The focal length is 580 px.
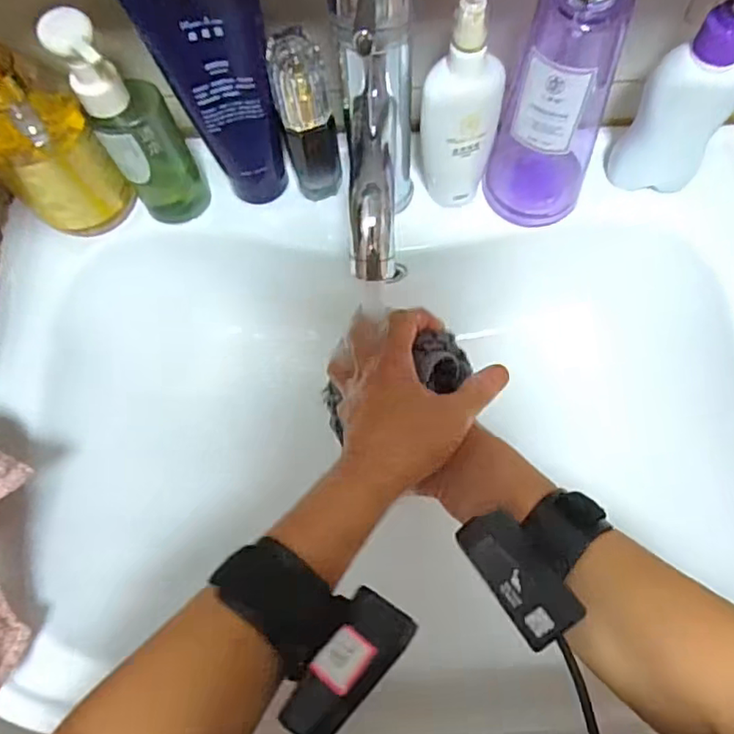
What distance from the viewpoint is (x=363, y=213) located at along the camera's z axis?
344 millimetres

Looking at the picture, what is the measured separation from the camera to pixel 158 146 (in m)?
0.399

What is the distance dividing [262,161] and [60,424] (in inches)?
9.66

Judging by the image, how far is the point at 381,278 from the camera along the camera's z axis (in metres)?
0.356

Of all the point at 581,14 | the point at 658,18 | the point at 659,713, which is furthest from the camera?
the point at 658,18

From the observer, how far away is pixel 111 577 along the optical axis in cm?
42.9

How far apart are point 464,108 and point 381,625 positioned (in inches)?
12.13

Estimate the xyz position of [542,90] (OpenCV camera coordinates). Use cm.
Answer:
(10.5, -16.3, 34.8)

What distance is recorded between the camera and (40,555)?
40.6 cm

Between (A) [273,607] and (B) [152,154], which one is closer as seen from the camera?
(A) [273,607]

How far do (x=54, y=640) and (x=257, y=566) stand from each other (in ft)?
0.700

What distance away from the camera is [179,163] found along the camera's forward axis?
0.426m

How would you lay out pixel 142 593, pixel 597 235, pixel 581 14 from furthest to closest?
pixel 597 235
pixel 142 593
pixel 581 14

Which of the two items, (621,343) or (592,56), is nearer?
(592,56)

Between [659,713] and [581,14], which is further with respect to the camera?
[581,14]

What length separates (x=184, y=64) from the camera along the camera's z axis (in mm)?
360

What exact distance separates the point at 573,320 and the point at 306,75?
31.9 centimetres

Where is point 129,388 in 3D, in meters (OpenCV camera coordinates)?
(-0.188, 0.019, 0.475)

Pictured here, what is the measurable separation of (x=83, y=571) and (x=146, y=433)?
4.39 inches

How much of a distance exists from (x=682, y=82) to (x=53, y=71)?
391 millimetres

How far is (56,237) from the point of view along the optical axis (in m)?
0.460

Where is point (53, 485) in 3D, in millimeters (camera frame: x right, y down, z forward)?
(-225, 86, 429)

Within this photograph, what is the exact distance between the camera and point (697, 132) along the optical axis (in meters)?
0.395
